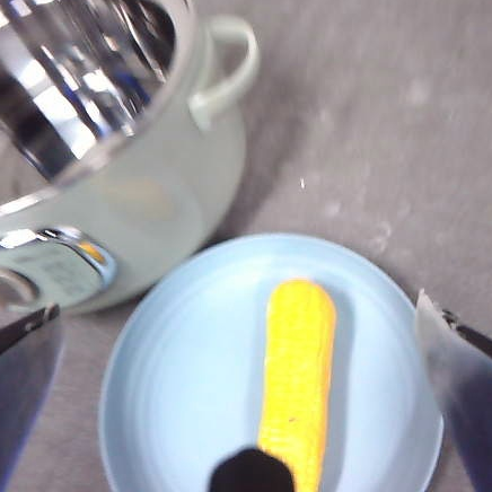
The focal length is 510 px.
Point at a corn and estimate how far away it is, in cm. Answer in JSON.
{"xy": [298, 375], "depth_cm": 27.7}
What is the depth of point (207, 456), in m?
0.298
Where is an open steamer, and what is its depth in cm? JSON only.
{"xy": [157, 199], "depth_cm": 30.8}
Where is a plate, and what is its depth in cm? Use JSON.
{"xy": [168, 402], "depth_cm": 32.3}
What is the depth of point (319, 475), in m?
0.261
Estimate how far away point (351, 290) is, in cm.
33.0
